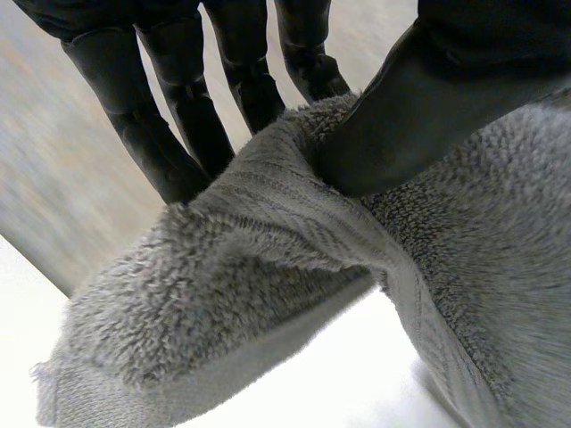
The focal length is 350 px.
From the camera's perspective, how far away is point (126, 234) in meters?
0.653

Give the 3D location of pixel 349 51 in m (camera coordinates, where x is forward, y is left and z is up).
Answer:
(0.680, -0.123, 0.324)

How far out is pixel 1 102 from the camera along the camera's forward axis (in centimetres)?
58.1

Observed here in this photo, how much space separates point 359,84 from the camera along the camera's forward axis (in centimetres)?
69.6

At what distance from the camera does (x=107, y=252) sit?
0.654m

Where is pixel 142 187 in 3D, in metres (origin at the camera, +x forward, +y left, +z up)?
(0.644, 0.266, 0.054)

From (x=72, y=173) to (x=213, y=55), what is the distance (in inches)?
12.95

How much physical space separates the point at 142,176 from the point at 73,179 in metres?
0.117

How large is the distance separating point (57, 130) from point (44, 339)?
0.350 metres

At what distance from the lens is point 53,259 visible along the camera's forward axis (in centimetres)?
63.7

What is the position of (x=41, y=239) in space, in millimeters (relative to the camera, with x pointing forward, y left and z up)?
(628, 443, -41)

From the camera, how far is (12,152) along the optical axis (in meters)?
0.596

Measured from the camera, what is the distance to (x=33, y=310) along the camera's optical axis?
57.5cm

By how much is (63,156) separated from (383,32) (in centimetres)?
64.2

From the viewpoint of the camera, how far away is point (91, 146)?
61.6 cm

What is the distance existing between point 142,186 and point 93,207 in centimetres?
9.5

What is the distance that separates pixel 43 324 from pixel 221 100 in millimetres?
489

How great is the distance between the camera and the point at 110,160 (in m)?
0.626
